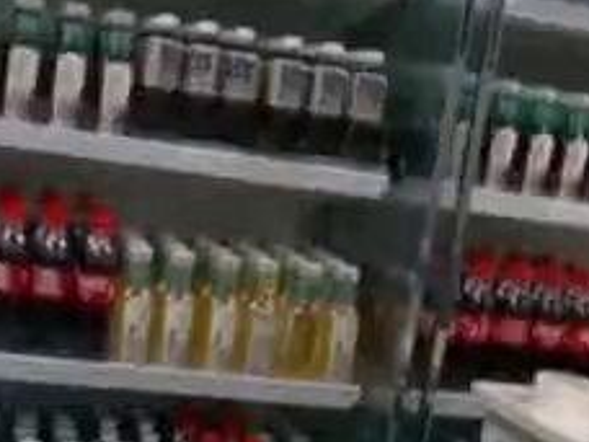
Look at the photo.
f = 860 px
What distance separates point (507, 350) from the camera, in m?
1.59m

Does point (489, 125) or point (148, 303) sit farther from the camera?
Point (489, 125)

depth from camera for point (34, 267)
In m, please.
1.28m

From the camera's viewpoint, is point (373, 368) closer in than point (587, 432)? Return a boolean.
False

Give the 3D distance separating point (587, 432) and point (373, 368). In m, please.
0.37m

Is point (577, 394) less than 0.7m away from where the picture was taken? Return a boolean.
False

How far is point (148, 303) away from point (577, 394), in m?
0.64m

